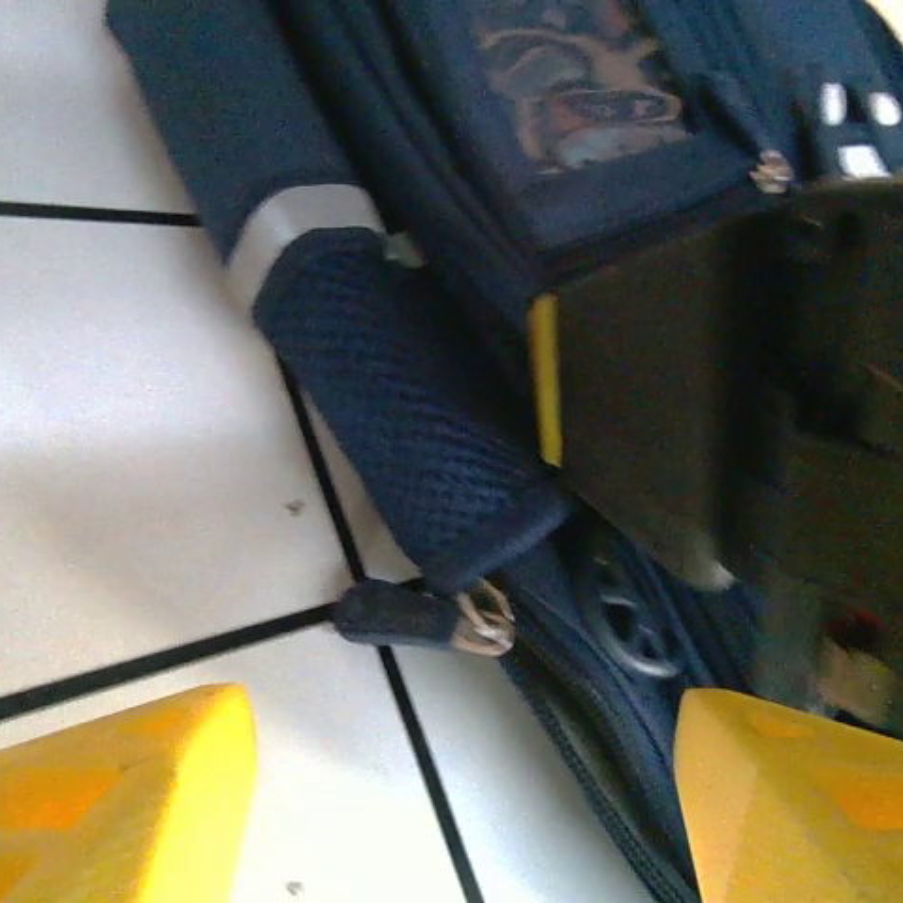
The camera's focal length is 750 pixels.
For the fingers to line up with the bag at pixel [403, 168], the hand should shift 13 mm left.
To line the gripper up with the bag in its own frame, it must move 56 mm up.
